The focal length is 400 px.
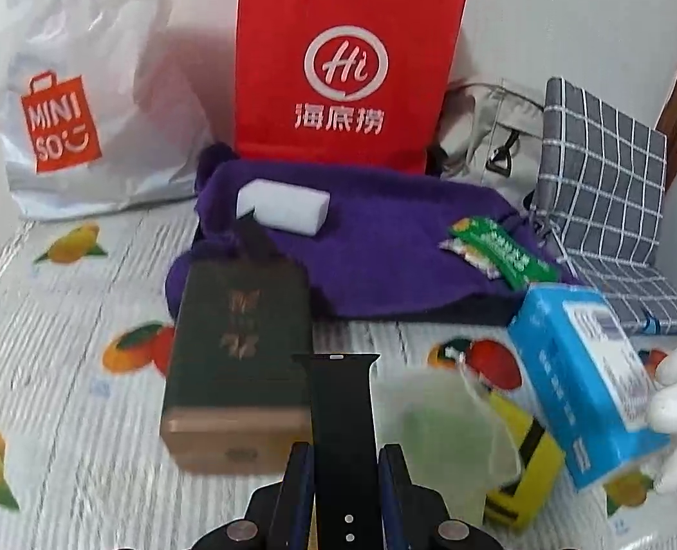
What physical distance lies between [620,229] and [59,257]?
2.204 ft

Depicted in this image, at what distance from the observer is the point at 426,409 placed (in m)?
0.203

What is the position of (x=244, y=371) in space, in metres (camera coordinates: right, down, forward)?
(-0.047, 0.047, 0.189)

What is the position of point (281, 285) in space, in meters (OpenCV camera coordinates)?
(-0.035, 0.006, 0.240)

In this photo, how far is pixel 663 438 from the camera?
19.4 centimetres

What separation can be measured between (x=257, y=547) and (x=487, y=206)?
0.450 meters

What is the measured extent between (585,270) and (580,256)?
0.038 m

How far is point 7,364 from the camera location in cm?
22.9

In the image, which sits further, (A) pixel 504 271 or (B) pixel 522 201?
(B) pixel 522 201

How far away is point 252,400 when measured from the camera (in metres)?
0.177

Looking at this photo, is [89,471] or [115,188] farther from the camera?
[115,188]

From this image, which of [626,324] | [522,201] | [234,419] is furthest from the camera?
[522,201]

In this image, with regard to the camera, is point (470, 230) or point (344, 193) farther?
point (344, 193)

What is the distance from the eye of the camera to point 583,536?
187 mm

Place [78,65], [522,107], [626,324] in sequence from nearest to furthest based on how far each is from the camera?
1. [78,65]
2. [626,324]
3. [522,107]

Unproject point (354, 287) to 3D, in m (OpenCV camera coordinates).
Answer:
(0.011, 0.009, 0.289)

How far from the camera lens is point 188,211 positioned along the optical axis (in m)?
0.400

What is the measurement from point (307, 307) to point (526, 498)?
0.178 metres

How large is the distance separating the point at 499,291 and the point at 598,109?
1.055 feet

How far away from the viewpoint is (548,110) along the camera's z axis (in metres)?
0.386

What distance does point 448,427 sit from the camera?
196 millimetres

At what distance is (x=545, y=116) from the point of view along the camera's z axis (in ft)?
1.294

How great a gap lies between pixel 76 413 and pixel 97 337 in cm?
6.8
